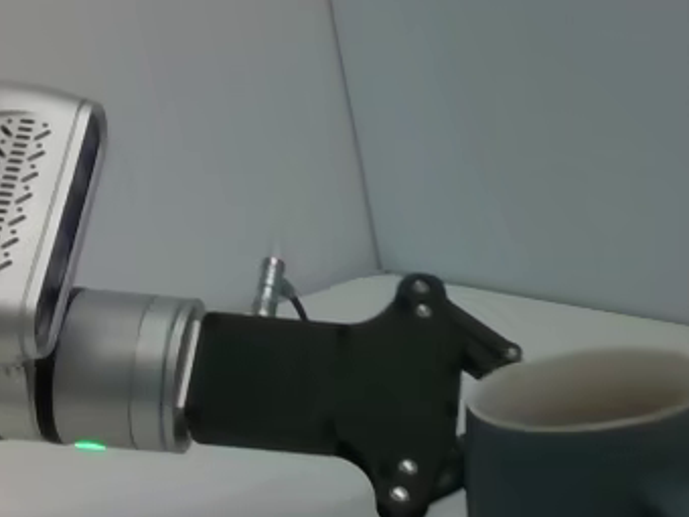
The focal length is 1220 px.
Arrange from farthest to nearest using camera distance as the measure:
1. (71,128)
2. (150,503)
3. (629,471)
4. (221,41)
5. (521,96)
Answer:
(221,41)
(521,96)
(150,503)
(71,128)
(629,471)

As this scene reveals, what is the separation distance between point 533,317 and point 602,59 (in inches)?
7.04

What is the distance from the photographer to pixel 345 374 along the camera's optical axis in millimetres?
433

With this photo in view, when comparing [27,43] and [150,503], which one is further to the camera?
[27,43]

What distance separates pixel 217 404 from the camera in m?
0.436

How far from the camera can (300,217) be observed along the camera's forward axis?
0.990 meters

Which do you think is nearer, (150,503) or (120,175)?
(150,503)

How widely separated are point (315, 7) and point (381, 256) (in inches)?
8.24

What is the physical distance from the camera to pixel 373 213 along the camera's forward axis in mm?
1007

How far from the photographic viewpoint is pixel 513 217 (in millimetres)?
845

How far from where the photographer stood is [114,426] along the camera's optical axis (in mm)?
441

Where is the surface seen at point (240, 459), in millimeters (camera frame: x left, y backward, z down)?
(54, -641, 104)

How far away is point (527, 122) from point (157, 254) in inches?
12.07

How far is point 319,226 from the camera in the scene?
99.9cm

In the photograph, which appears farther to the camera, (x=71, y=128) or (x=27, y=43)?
(x=27, y=43)

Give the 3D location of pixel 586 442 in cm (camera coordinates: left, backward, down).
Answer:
(-7.1, -35.6, 5.4)

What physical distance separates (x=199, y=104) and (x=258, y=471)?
0.395 meters

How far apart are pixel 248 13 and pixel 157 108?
0.104 m

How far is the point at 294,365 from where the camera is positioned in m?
0.436

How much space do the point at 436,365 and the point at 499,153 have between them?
42.8 cm

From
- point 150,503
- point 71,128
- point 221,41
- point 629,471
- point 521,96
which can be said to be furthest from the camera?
point 221,41

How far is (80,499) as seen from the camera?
0.624m

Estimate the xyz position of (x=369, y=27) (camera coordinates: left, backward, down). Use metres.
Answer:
(-0.019, -0.934, -0.176)
